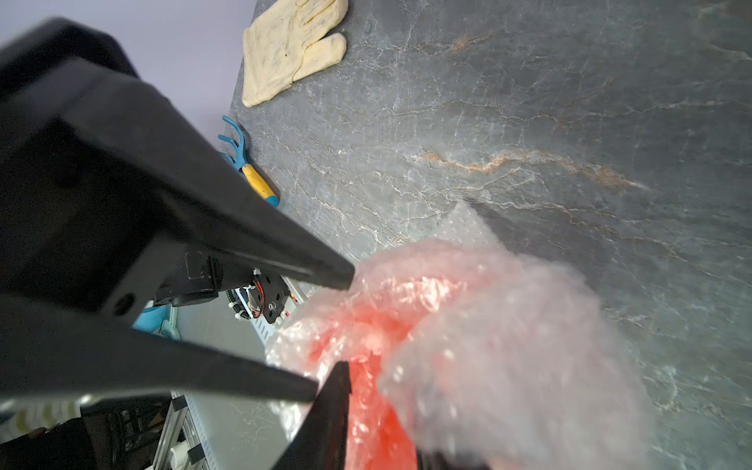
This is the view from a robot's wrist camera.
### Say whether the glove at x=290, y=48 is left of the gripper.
yes

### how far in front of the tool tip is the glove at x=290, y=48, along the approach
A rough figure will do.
39 cm.

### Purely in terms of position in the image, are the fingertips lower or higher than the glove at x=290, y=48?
Lower.

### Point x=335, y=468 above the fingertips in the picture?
No.

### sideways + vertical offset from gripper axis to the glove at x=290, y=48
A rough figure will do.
Left: 13 cm / up: 14 cm.

